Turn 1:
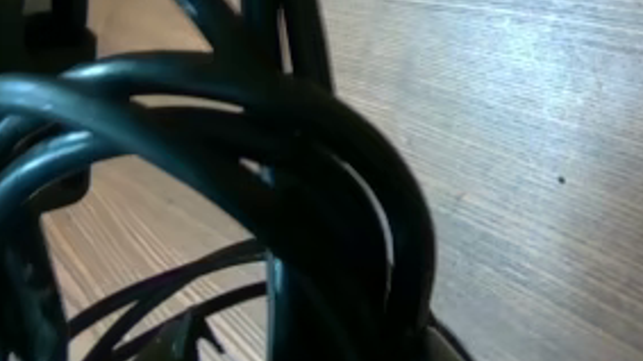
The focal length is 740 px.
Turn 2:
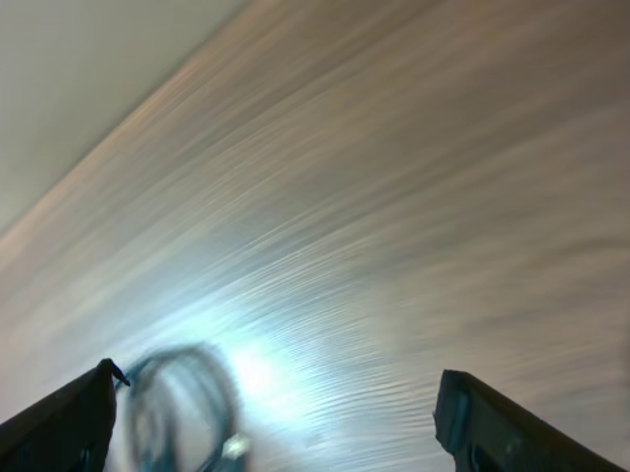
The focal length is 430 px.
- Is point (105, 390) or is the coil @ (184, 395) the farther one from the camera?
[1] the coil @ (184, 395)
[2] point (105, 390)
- [1] the coil @ (184, 395)
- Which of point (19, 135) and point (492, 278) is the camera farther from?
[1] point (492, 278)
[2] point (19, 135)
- [2] point (19, 135)
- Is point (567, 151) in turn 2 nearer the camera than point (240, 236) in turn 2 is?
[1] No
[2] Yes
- [2] Yes
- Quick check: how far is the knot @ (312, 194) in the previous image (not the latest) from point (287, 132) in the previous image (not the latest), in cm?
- 0.8 centimeters
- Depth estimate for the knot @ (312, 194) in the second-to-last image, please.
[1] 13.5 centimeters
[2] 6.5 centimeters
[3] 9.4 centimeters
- [3] 9.4 centimeters
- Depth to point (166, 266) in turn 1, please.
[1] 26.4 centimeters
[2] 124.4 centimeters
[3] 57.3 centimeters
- [3] 57.3 centimeters
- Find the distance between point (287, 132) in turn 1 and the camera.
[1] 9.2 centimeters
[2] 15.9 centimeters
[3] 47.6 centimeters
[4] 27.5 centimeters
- [1] 9.2 centimeters
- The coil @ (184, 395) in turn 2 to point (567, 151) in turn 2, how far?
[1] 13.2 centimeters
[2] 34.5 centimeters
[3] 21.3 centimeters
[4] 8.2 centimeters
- [2] 34.5 centimeters
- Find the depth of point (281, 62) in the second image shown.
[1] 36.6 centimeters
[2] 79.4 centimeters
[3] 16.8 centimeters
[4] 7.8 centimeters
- [1] 36.6 centimeters
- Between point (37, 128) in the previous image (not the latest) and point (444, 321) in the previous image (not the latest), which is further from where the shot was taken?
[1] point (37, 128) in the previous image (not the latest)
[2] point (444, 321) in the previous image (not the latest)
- [2] point (444, 321) in the previous image (not the latest)
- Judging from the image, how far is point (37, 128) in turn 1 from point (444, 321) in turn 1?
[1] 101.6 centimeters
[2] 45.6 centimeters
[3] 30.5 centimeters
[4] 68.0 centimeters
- [3] 30.5 centimeters
